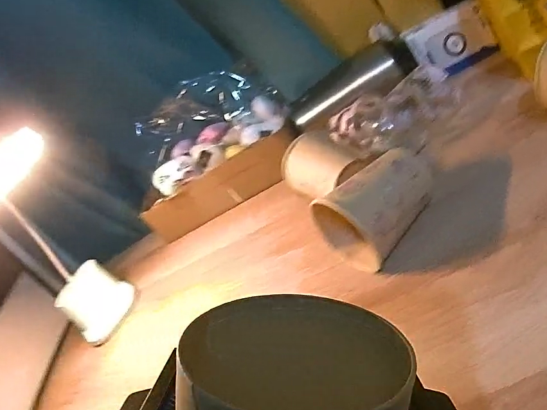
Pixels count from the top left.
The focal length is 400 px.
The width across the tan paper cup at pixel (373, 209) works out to 6 centimeters.
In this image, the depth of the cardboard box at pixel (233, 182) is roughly 53 centimeters.
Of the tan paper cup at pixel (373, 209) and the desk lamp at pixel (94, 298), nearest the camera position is the tan paper cup.
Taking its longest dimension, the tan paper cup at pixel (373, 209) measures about 10 centimeters.
